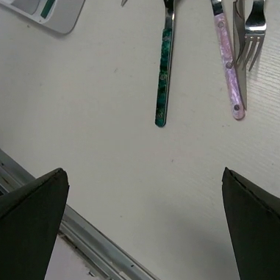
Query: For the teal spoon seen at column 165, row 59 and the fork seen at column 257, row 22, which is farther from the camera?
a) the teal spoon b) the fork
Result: a) the teal spoon
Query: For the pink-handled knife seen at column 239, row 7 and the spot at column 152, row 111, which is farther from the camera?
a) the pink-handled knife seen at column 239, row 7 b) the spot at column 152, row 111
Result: b) the spot at column 152, row 111
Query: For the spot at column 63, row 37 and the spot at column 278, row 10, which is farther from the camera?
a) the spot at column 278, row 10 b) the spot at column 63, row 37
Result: b) the spot at column 63, row 37
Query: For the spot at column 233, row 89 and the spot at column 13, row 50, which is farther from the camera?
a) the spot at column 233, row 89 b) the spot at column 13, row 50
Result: b) the spot at column 13, row 50
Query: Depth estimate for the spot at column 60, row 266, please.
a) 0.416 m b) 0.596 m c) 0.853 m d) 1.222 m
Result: a) 0.416 m
